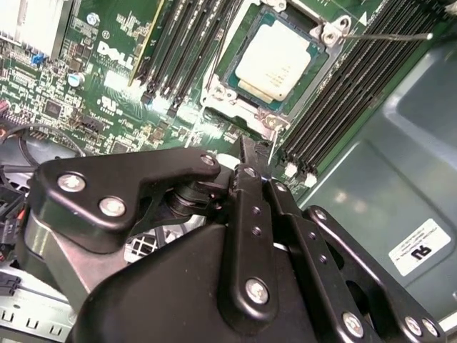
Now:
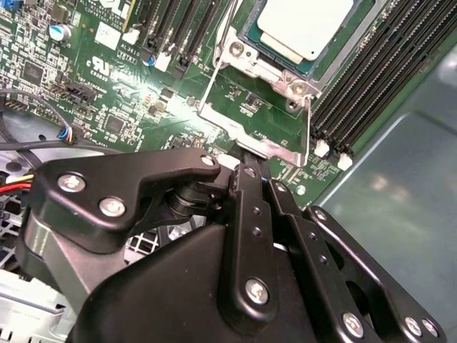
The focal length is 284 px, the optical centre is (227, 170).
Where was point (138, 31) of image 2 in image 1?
[140, 81]
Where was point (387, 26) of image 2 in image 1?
[339, 74]
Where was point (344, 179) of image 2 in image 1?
[311, 194]
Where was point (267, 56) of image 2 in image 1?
[244, 96]
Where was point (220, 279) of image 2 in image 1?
on the gripper
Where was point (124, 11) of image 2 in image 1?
[128, 62]
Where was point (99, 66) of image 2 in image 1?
[107, 103]
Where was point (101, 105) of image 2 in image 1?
[108, 134]
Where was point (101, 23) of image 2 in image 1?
[109, 71]
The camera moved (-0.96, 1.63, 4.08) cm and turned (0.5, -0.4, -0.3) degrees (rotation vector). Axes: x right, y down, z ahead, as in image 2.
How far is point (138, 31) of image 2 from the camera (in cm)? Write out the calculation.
Match in image 1: (140, 81)
Lens distortion: small
Corrected for the turn = (140, 81) rotated by (-0.5, 0.4, 0.3) degrees = (143, 83)
Shift in y = 83 − 31 = 52 px
Pixels from centre = 83 − 170 = -87 px
Depth = (focal length × move down − pixels from centre × move ahead) ÷ shift = (284 × 1.63 − (-87) × 4.08) ÷ 52 = (462.92 − (-354.96)) ÷ 52 = 817.88 ÷ 52 = 15.7 cm
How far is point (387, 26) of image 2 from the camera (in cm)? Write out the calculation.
Match in image 1: (339, 74)
Lens distortion: small
Corrected for the turn = (339, 74) rotated by (-0.5, 0.4, 0.3) degrees = (341, 77)
Shift in y = 77 − 26 = 51 px
Pixels from centre = 77 − 170 = -93 px
Depth = (focal length × move down − pixels from centre × move ahead) ÷ shift = (284 × 1.63 − (-93) × 4.08) ÷ 51 = (462.92 − (-379.44)) ÷ 51 = 842.36 ÷ 51 = 16.5 cm
